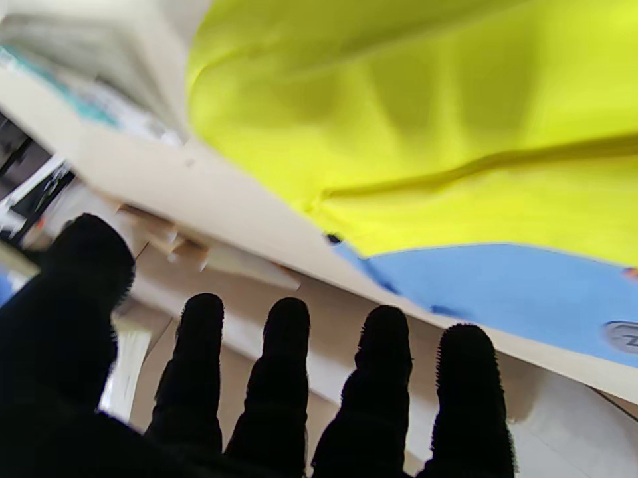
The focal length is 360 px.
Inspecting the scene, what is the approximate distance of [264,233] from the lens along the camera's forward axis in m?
0.556

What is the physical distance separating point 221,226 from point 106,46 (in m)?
0.359

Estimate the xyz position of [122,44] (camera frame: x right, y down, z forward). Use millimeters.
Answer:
(-172, -171, 301)

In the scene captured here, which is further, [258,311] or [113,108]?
[258,311]

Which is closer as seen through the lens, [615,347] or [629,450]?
[615,347]

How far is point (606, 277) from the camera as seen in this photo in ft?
0.654

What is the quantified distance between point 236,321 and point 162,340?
162mm

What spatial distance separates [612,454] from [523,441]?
0.313 feet

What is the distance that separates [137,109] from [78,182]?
0.765m

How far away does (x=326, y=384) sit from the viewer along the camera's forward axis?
53.4 cm

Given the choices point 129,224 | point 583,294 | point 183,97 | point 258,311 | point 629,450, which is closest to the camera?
point 583,294

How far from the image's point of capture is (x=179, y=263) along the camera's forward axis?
2.473 feet

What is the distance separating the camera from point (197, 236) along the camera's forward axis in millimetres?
772

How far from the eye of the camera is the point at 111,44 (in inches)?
12.13

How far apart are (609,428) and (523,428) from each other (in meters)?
0.099

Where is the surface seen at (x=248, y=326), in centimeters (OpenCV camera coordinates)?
(-12.3, 15.1, 61.4)

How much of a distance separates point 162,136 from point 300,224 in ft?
0.646

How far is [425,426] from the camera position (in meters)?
0.493

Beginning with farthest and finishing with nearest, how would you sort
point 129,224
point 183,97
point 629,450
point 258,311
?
1. point 129,224
2. point 258,311
3. point 629,450
4. point 183,97

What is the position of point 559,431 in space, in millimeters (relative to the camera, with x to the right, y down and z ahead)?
(293, 237, 478)

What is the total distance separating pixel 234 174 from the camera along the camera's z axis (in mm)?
433

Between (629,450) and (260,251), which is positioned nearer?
(629,450)

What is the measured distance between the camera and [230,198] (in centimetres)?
50.3
